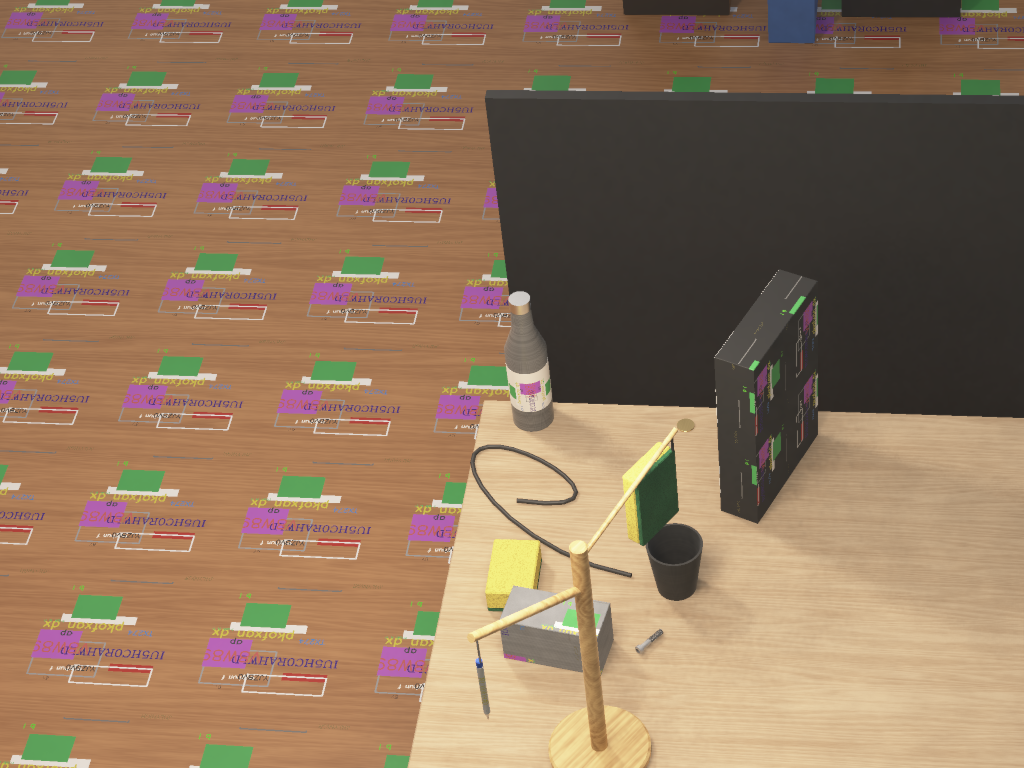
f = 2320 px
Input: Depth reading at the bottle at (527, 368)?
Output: 10.6 ft.
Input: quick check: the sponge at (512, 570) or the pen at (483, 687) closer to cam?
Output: The pen.
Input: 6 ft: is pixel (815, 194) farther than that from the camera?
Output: Yes.
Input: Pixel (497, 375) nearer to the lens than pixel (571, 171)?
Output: No.
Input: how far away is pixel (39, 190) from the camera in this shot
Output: 16.4 ft.
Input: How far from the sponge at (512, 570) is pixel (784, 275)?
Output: 1.8 ft.
